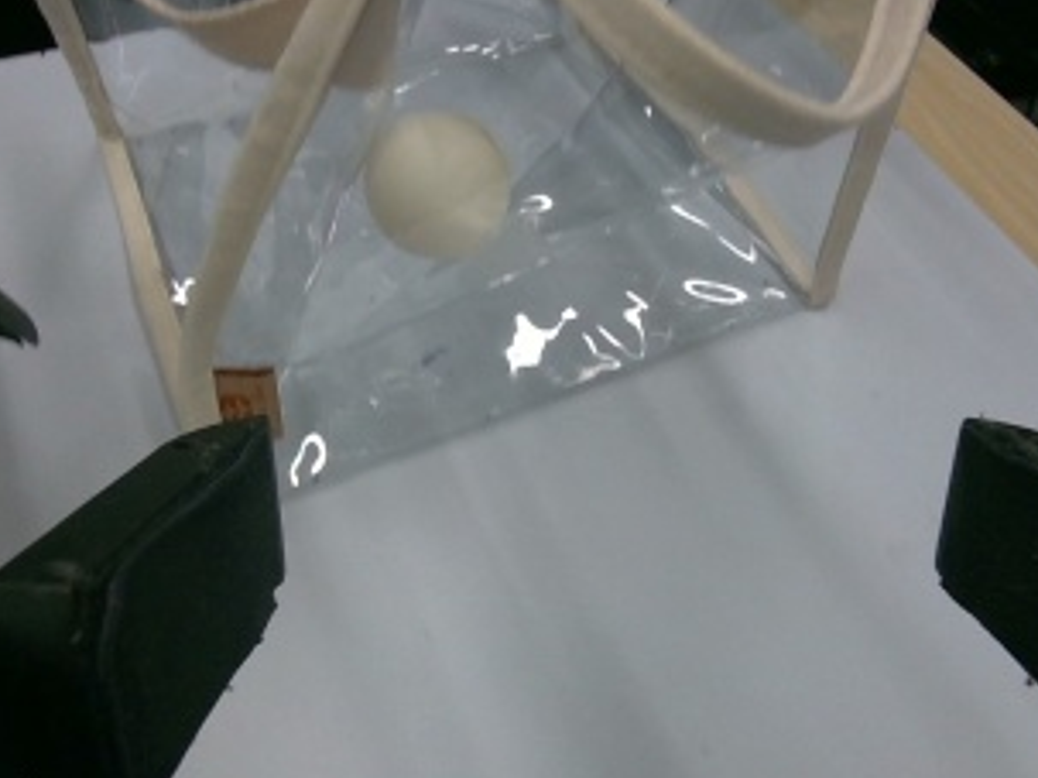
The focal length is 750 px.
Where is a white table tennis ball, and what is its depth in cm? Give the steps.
Pixel: (433, 159)
Opposite edges: (436, 114), (436, 258)
Apparent size = 258 - 114 = 144 px
True size ≈ 3.8 cm
Distance from the camera = focal length × true size / apparent size = 750 × 3.8 / 144 = 19.8 cm
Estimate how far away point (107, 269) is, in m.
0.30
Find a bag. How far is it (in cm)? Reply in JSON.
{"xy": [471, 193], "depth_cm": 19.8}
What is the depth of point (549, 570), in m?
0.25
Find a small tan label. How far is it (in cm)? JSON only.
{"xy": [248, 395], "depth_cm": 22.7}
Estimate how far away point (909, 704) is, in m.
0.23
